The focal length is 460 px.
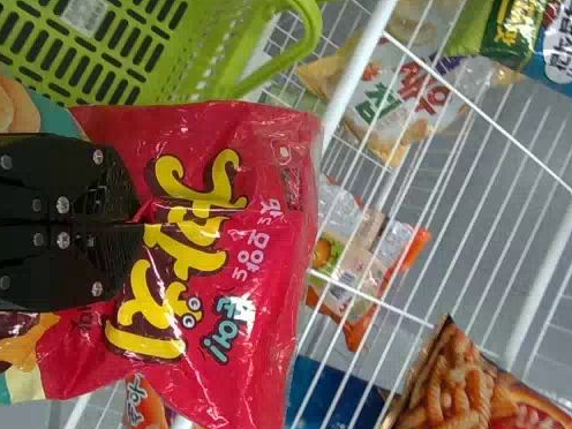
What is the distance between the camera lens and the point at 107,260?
154 mm

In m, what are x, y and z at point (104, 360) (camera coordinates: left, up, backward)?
(0.068, -0.055, -0.170)

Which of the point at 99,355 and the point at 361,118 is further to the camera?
the point at 361,118

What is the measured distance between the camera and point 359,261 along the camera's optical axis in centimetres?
52.9

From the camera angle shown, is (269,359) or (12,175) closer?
(12,175)

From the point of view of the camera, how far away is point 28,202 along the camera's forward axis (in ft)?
0.39

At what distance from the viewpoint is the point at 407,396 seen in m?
0.34

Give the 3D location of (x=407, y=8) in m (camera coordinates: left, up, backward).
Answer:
(-0.131, 0.223, -0.488)

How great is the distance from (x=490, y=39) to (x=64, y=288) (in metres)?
0.29

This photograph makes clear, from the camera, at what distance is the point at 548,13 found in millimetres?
285

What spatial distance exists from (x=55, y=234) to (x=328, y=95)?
1.601 feet

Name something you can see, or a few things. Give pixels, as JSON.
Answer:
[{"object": "Jagalchi snack", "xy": [215, 258]}]

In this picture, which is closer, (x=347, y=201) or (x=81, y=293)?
(x=81, y=293)

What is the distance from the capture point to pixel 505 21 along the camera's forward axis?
0.951 feet

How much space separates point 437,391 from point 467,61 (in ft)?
1.15

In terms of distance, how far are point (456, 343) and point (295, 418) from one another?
0.599 ft

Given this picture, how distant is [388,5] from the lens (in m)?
0.29

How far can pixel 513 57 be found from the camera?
298 mm
